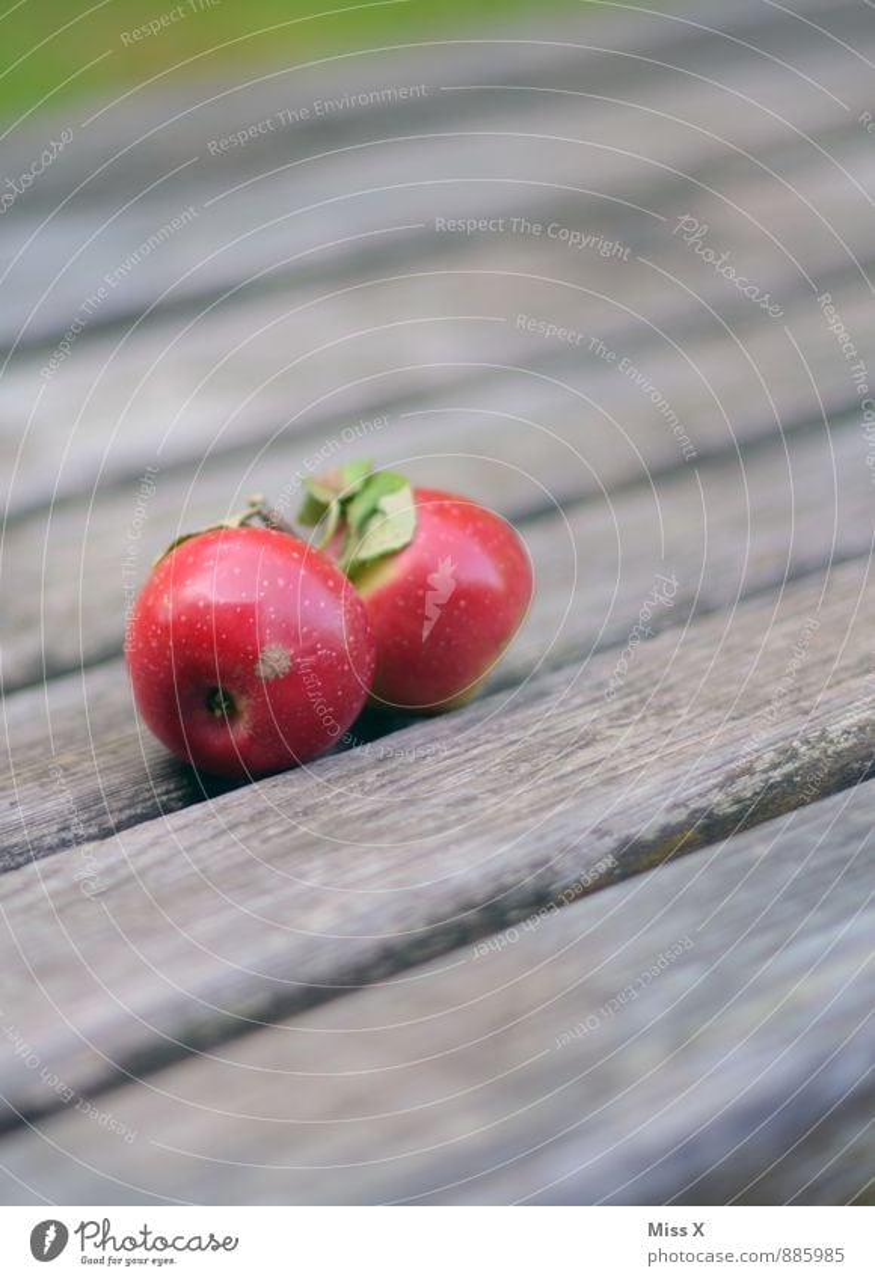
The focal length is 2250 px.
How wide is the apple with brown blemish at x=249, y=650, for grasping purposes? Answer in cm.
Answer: I'd estimate 5.9 cm.
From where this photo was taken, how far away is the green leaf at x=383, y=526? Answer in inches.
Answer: I'd say 22.1 in.
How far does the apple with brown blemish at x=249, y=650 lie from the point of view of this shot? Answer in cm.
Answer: The apple with brown blemish at x=249, y=650 sits about 52.1 cm away.
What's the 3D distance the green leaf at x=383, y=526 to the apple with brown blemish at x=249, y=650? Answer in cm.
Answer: My estimate is 5.9 cm.
